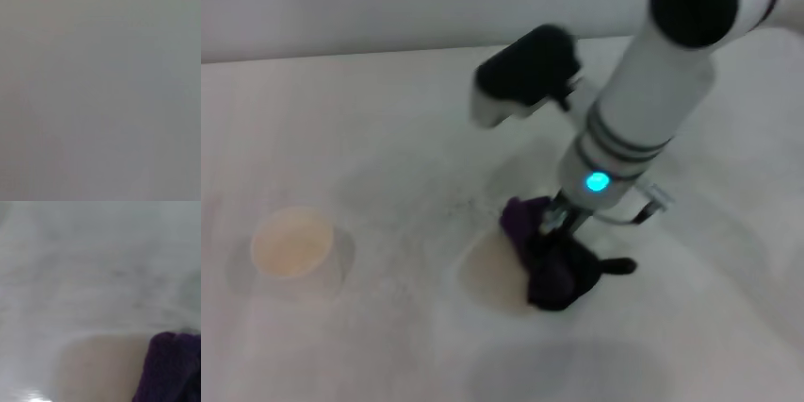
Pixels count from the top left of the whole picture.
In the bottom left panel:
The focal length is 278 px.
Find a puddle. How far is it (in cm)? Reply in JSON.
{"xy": [102, 364], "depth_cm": 18.8}
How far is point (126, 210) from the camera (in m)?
0.209
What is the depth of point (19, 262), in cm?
20.9
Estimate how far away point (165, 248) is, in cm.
20.0
